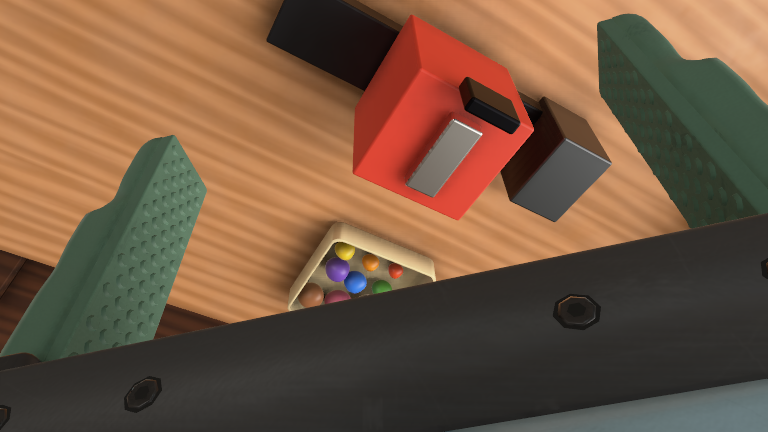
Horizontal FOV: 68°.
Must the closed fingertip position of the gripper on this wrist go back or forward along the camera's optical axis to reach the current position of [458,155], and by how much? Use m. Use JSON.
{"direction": "forward", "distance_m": 0.222}

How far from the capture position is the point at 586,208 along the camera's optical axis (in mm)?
564

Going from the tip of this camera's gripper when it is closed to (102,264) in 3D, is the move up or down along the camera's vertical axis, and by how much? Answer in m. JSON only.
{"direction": "down", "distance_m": 0.037}

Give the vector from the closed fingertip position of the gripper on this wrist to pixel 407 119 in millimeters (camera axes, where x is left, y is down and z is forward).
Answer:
(-15, -35, 215)

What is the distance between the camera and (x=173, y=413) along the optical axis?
63 millimetres

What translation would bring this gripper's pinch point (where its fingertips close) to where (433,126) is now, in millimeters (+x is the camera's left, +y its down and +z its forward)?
(-32, -31, 219)

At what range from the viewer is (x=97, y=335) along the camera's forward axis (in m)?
0.106

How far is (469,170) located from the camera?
0.392m

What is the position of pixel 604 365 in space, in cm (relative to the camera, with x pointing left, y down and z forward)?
(-2.1, 1.4, 5.4)

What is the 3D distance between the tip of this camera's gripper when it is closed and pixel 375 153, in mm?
232

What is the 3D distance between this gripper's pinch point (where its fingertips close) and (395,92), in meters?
0.227

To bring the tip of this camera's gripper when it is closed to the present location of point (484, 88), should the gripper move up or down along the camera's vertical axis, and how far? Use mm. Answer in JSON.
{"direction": "up", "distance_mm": 51}

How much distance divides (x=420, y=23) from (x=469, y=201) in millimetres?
134

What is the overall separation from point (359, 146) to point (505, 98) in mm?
108

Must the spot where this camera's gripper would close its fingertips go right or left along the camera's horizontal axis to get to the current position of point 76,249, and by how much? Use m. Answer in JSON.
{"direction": "left", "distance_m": 0.065}

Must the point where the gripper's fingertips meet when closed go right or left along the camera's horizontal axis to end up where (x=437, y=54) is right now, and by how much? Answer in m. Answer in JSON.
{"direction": "right", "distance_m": 0.036}

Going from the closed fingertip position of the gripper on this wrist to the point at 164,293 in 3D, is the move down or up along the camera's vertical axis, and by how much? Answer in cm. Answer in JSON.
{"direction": "down", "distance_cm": 4.5}

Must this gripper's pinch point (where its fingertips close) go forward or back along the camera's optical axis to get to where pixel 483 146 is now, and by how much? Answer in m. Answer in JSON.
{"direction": "forward", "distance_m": 0.229}

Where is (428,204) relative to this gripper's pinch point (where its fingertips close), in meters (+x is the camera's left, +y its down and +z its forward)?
(-0.032, 0.019, 0.260)
